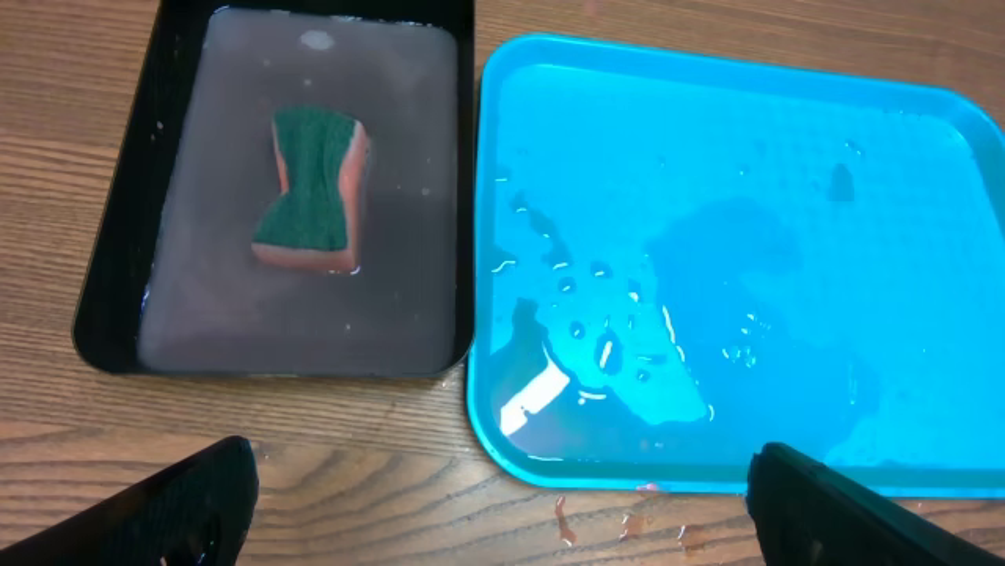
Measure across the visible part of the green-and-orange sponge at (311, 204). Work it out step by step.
True size: about 9.4 cm
Edges: (303, 268), (324, 109)
Size in pixels = sqrt((324 - 303)^2 + (268 - 109)^2) = 160 px
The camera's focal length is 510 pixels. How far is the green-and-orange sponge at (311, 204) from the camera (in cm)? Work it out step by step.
Depth = focal length * true size / size in pixels = 510 * 9.4 / 160 = 30.0 cm
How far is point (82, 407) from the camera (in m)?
0.25
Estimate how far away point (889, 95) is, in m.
0.40
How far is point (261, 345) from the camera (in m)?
0.27
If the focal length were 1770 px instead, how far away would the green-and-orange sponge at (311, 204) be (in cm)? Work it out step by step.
Depth = focal length * true size / size in pixels = 1770 * 9.4 / 160 = 104.0 cm
